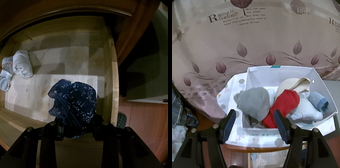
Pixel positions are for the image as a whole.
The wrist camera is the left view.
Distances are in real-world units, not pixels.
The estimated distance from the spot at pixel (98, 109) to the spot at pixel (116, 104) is eight centimetres.
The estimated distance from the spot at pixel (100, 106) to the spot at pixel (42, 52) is twenty-three centimetres.
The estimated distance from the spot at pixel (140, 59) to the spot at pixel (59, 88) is twenty-six centimetres.
